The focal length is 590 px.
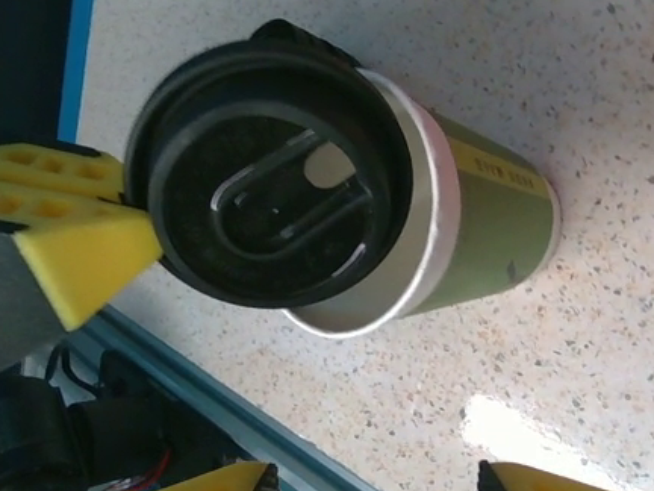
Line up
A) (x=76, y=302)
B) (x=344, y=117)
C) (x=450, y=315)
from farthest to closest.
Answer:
(x=450, y=315) > (x=76, y=302) > (x=344, y=117)

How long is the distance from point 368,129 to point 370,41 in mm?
198

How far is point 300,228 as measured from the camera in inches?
6.77

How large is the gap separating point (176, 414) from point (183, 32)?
298mm

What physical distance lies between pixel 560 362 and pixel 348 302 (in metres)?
0.112

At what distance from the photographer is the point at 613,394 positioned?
23.2 centimetres

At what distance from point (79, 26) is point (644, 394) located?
63.8 centimetres

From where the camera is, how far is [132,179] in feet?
0.594

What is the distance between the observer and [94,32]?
23.79 inches

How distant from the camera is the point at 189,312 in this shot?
46.1 cm

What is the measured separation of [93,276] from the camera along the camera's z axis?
0.178m

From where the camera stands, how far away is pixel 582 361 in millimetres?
243

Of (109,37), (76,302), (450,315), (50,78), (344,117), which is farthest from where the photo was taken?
(50,78)

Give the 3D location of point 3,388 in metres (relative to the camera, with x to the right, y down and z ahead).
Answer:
(-0.209, 0.093, 0.393)

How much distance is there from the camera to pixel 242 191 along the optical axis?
0.171m

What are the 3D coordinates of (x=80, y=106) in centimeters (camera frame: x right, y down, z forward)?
(-24.7, -13.9, 62.0)

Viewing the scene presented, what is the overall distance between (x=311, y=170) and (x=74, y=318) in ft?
0.271

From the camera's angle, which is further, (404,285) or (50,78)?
(50,78)

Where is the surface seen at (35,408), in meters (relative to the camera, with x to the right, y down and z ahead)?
(-0.189, 0.106, 0.393)

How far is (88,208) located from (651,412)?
0.711 feet

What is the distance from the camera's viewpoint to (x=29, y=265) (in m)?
0.170

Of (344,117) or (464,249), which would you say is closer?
(344,117)

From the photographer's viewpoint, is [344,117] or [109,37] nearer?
[344,117]
